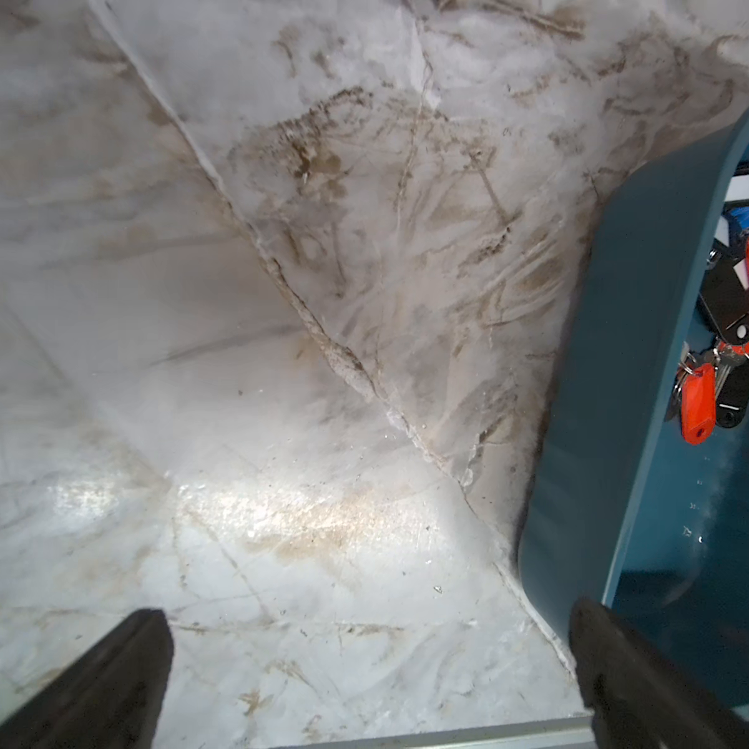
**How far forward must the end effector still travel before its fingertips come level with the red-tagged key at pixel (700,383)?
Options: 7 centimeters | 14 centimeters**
14 centimeters

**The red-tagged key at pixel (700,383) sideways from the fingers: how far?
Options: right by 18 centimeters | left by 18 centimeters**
right by 18 centimeters

